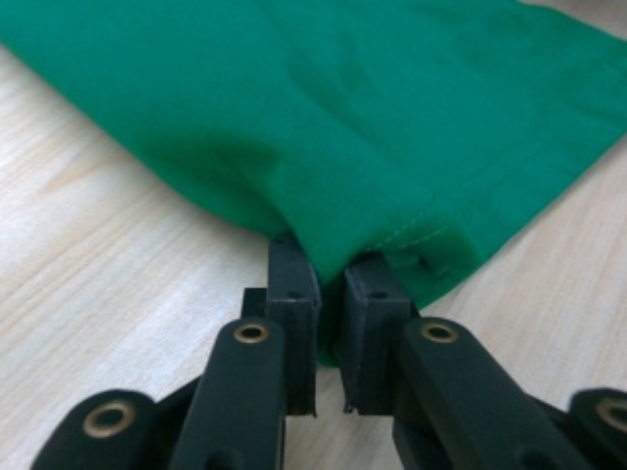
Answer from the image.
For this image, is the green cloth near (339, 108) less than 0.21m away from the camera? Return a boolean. true
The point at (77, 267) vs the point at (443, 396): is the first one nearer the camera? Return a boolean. false
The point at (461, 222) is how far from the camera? 0.110m
